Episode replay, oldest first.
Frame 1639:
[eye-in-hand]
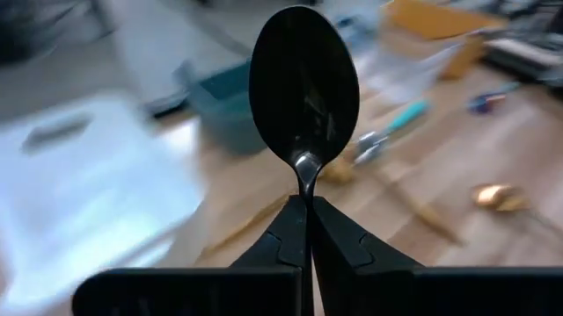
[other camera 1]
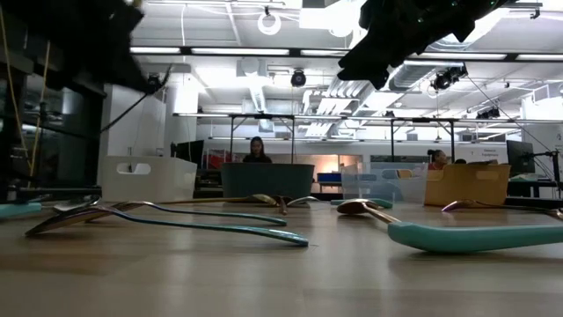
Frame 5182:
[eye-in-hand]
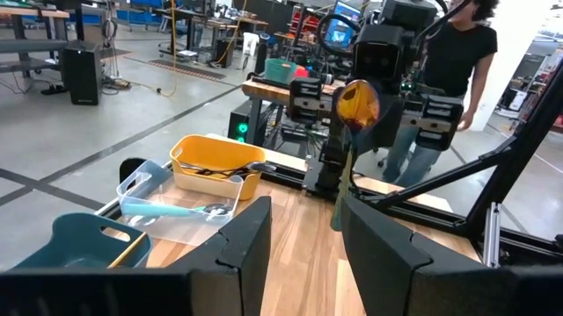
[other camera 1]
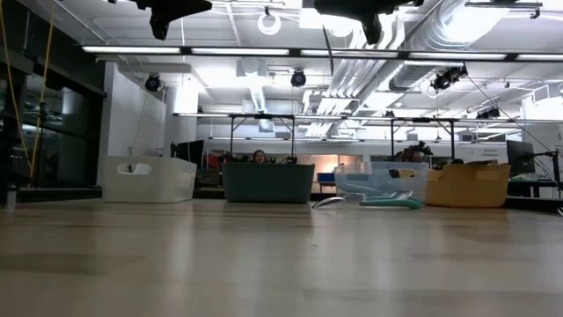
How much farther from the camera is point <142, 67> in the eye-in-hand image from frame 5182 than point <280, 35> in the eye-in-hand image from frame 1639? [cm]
475.0 centimetres

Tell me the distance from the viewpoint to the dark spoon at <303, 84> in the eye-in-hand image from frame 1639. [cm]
10.9 centimetres

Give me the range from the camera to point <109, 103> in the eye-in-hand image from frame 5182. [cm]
325.8 centimetres

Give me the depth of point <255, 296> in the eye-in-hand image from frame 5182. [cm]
7.4 centimetres

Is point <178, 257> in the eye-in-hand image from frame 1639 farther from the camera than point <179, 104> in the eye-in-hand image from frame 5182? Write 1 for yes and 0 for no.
0

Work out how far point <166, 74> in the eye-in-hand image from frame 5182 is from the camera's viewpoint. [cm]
477.3 centimetres

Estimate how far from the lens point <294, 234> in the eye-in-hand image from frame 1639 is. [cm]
7.3 centimetres

